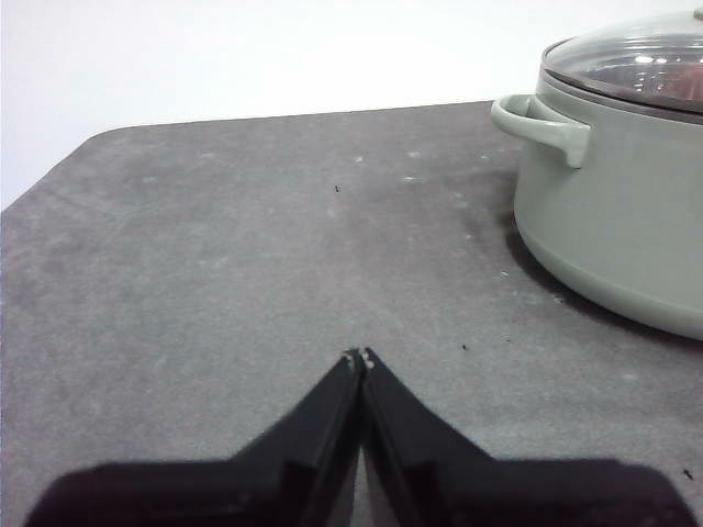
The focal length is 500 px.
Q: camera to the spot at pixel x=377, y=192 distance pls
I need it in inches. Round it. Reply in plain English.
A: As far as I can tell, the spot at pixel x=377, y=192 is 20 inches from the camera.
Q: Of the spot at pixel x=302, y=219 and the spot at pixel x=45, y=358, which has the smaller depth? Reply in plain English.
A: Between the spot at pixel x=302, y=219 and the spot at pixel x=45, y=358, the one that comes first in depth is the spot at pixel x=45, y=358.
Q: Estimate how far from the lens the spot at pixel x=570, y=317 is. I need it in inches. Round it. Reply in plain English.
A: The camera is separated from the spot at pixel x=570, y=317 by 13 inches.
